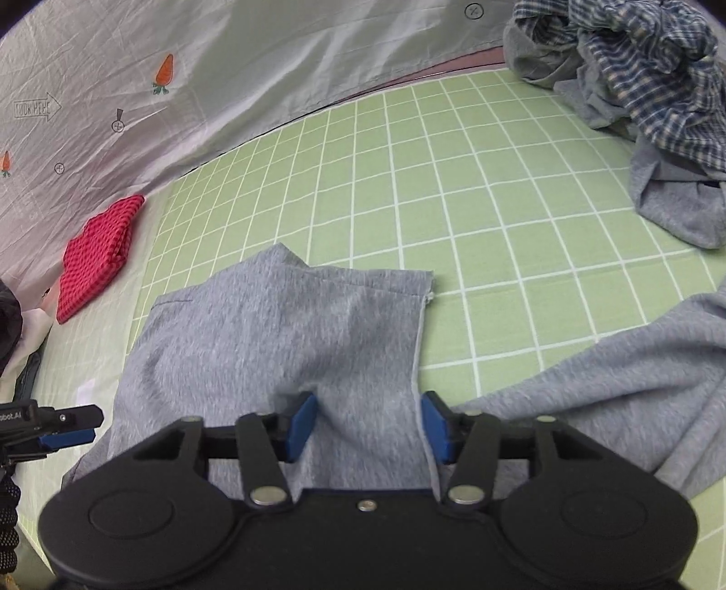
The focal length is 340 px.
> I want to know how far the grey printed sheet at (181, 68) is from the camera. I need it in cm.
33 centimeters
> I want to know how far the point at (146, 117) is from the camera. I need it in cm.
39 centimeters
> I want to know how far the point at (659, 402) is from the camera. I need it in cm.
12 centimeters
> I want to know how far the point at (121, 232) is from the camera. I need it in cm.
41 centimeters
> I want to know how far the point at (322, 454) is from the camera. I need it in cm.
15 centimeters
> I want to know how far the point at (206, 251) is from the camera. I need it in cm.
33 centimeters
